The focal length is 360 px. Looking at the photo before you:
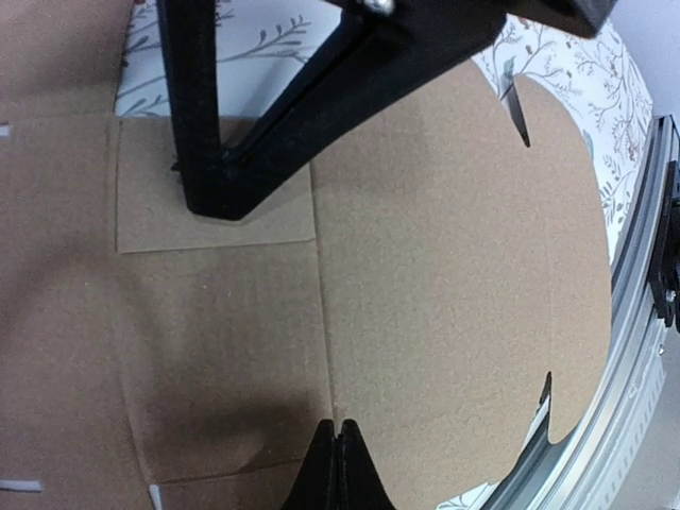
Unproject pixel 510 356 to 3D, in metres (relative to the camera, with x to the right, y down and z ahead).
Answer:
(0.072, 0.045, 0.135)

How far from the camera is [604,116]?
0.687ft

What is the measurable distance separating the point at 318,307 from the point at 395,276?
0.093ft

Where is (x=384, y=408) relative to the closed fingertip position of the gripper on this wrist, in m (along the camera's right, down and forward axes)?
(0.015, 0.000, 0.018)

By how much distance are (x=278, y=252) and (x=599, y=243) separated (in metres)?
0.186

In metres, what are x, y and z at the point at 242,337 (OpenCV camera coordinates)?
(-0.026, 0.025, 0.097)

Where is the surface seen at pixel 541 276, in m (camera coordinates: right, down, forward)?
(0.093, 0.013, 0.148)

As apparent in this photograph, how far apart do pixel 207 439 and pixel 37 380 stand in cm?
5.2

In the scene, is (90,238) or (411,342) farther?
(411,342)

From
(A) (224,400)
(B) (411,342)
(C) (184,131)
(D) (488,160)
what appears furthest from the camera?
(D) (488,160)

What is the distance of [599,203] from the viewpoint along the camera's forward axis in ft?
0.592

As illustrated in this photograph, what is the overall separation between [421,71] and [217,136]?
0.043m

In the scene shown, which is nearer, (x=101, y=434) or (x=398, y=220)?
(x=101, y=434)

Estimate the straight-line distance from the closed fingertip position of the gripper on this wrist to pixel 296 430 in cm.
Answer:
1.4

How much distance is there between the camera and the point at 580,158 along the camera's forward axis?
0.175 m

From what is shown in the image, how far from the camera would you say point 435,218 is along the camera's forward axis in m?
0.126

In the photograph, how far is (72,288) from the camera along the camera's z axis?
3.11 inches

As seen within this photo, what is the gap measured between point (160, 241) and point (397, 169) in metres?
0.080

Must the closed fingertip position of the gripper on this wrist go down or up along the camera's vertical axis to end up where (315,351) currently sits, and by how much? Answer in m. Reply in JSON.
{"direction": "up", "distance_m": 0.022}

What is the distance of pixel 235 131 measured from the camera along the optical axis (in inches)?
4.01

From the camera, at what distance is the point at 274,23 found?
0.110 meters

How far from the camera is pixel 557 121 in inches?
6.64

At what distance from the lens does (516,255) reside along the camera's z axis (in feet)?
0.465

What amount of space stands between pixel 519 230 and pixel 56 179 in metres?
0.170

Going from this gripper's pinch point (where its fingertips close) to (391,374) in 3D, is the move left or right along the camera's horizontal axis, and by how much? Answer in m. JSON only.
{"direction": "right", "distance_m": 0.017}

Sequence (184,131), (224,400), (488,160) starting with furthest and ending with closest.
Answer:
1. (488,160)
2. (224,400)
3. (184,131)

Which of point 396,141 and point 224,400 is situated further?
point 396,141
